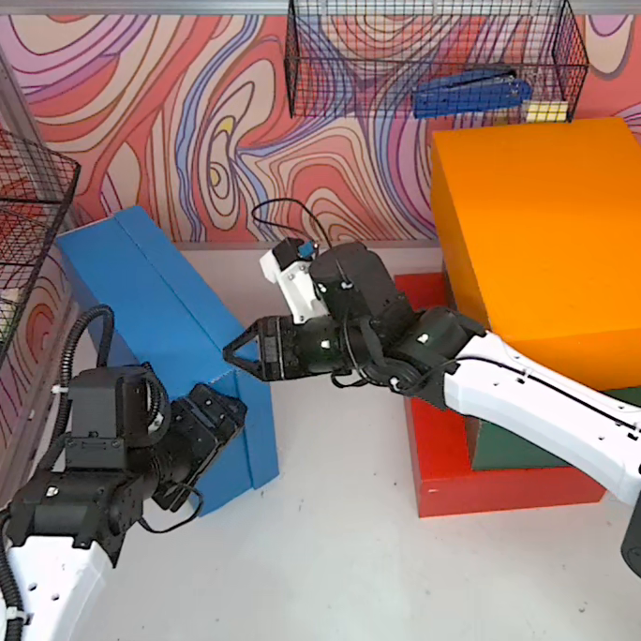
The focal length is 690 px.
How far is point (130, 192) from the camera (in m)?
1.184
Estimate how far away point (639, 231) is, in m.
0.756
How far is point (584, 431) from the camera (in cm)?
53.7
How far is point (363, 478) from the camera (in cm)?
95.1
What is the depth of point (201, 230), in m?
1.243
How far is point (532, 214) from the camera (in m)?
0.772
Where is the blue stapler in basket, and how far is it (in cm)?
(445, 96), 83.0 cm
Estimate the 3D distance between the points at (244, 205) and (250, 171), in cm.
7.9
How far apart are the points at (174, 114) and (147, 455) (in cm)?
63.4
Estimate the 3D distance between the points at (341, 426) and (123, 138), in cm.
57.4
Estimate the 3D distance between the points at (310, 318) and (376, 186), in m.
0.522
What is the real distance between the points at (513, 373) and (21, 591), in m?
0.396
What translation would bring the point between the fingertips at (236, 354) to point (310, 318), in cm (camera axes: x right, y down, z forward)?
8.8, -4.1, -5.5
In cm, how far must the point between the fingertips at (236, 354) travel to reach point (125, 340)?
12.6
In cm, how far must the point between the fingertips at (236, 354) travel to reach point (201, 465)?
13.8
